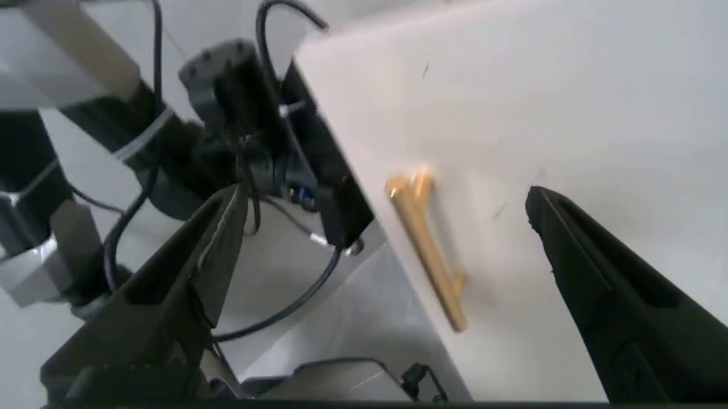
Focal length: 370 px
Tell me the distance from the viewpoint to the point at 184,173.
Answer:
34.0 centimeters from the camera.
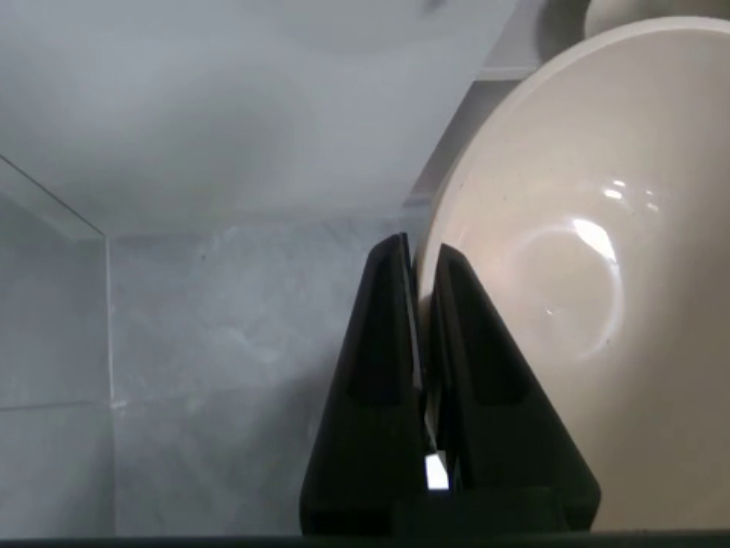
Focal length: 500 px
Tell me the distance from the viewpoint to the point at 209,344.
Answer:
72.8 centimeters from the camera.
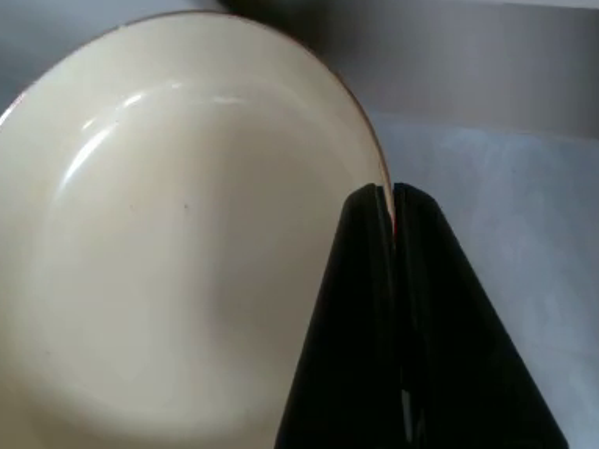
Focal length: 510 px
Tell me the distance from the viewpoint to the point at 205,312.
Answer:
15.9 centimeters from the camera.
